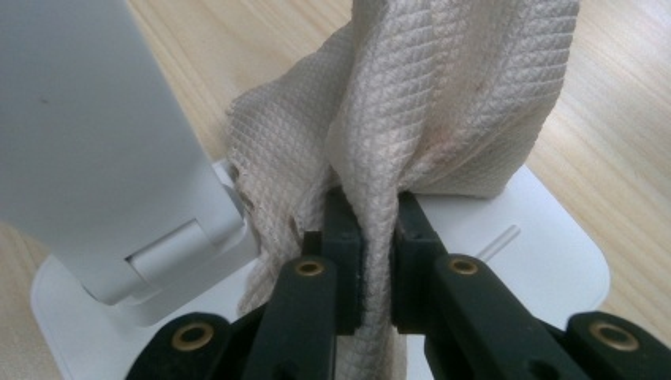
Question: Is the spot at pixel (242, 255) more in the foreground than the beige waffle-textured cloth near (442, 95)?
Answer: Nope.

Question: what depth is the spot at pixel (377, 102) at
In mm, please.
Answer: About 76 millimeters.

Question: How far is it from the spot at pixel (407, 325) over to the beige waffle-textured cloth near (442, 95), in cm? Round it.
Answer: About 5 centimeters.

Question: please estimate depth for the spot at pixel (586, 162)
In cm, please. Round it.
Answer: About 16 centimeters.

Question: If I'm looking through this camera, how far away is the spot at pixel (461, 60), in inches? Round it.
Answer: About 3 inches.

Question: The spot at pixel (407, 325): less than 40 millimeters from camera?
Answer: Nope.

